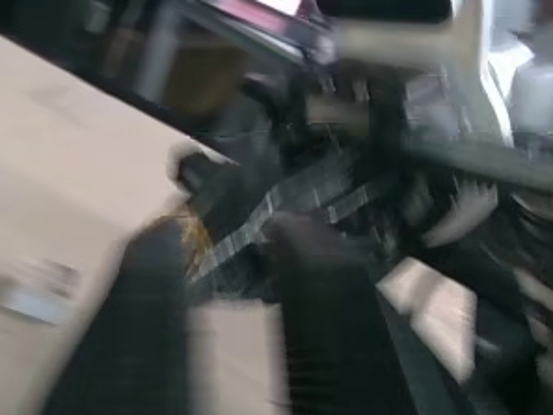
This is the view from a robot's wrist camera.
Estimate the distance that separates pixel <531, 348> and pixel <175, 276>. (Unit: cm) roughly 32.8 cm
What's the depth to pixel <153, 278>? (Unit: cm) roughly 7.9 cm
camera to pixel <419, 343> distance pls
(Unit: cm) roughly 7.5 cm
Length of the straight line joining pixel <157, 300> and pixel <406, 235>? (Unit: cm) roughly 17.1 cm
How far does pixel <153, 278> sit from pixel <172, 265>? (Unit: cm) roughly 0.4 cm
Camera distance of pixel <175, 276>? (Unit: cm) roughly 8.0 cm
